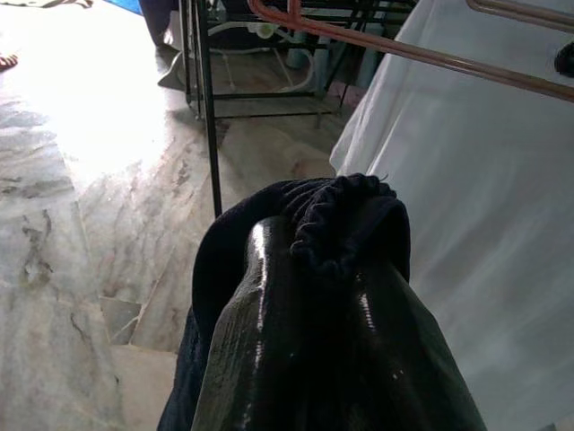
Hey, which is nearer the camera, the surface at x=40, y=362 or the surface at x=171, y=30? the surface at x=40, y=362
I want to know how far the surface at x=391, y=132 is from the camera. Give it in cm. 36.8 cm
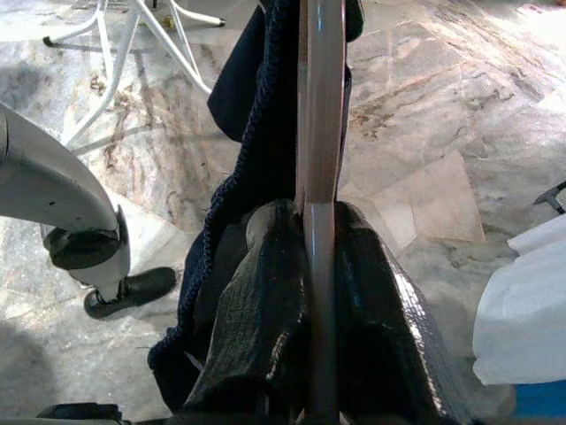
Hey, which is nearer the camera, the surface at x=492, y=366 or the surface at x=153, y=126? the surface at x=492, y=366
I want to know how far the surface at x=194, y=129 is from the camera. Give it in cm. 106.4 cm
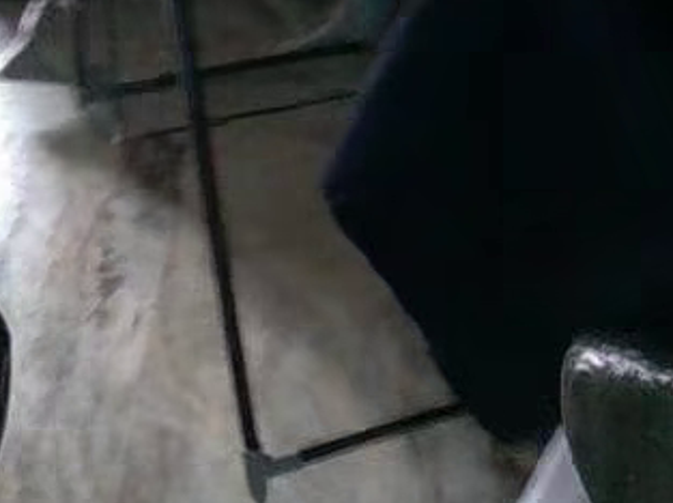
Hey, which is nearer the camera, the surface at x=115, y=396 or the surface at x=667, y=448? the surface at x=667, y=448
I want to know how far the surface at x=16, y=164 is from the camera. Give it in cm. 123.7 cm
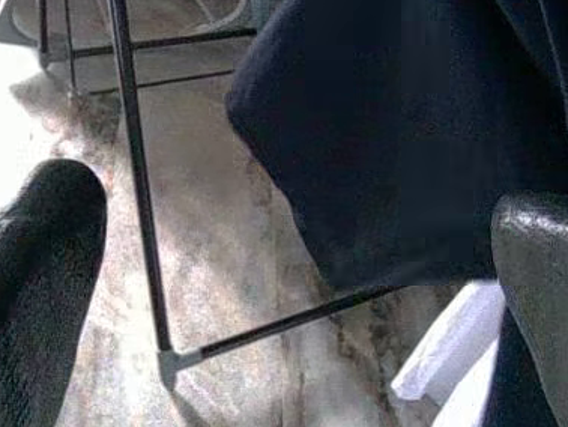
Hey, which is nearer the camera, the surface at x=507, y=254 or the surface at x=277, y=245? the surface at x=507, y=254
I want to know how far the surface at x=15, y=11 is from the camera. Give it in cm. 116.4 cm
